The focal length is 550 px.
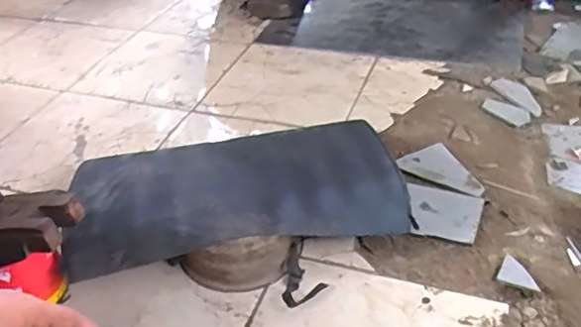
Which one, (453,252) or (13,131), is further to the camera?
(13,131)

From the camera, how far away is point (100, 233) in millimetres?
936

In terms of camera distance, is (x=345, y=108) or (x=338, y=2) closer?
(x=345, y=108)

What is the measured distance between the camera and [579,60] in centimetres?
142.4

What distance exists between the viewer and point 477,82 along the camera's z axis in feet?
4.538

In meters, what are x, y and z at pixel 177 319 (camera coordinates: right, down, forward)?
(-0.188, 0.261, 0.926)

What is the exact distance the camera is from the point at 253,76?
1.506 m

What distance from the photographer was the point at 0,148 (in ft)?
4.243

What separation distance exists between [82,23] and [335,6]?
81.7cm

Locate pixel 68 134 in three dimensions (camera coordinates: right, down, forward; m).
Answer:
(-0.544, -0.072, 1.359)

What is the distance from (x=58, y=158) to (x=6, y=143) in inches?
5.93

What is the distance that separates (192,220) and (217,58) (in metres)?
0.729

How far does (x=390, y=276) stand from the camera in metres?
0.973

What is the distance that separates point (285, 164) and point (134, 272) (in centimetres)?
32.9

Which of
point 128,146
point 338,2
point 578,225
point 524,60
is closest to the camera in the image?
point 578,225

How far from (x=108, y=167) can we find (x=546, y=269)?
810 millimetres

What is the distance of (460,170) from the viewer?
1158mm

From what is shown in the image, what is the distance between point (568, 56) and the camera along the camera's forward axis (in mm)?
1440

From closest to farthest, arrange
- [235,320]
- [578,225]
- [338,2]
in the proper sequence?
[235,320], [578,225], [338,2]

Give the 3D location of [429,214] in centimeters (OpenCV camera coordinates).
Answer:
(26.6, 9.8, 105.9)

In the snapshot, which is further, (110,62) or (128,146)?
(110,62)

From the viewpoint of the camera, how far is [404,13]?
1715mm

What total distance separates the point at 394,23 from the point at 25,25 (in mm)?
1164
